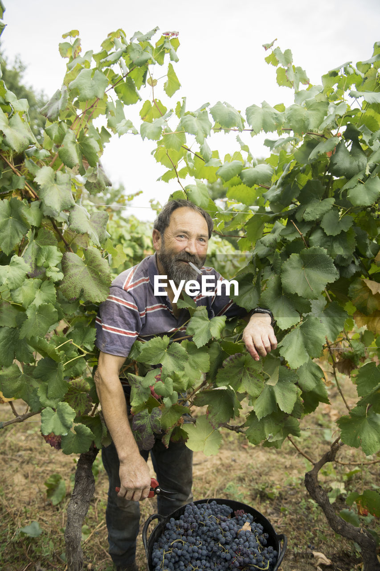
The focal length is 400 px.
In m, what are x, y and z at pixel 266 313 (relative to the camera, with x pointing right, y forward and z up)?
(0.33, 1.72, -0.12)

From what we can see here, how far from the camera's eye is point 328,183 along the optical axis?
1724mm

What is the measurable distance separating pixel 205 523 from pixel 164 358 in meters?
0.85

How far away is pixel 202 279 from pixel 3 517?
2187mm

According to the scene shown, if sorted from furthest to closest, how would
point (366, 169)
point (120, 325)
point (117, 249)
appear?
point (117, 249) → point (120, 325) → point (366, 169)

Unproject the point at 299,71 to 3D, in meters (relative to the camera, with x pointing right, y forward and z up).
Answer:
(0.52, 1.88, 1.02)

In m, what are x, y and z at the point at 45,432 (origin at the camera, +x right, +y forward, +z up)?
(-0.55, 1.49, -0.56)

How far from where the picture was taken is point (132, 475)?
1708 mm

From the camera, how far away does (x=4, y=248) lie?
1527 mm

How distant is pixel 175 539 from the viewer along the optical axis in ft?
5.75

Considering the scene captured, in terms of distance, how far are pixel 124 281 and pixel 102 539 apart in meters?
1.85

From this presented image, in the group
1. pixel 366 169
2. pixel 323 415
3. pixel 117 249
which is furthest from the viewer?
pixel 323 415

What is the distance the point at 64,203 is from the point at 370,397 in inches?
56.4

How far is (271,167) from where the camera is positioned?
1.80 meters

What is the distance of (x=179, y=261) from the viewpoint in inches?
74.6

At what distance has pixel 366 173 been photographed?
4.91 feet

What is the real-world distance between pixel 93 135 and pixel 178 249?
2.10ft

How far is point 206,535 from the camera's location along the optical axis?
177 centimetres

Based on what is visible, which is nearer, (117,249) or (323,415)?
(117,249)

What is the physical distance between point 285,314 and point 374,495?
1172 millimetres

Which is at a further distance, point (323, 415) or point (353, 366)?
point (323, 415)

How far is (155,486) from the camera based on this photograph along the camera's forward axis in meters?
1.81

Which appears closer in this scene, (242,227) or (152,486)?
(152,486)
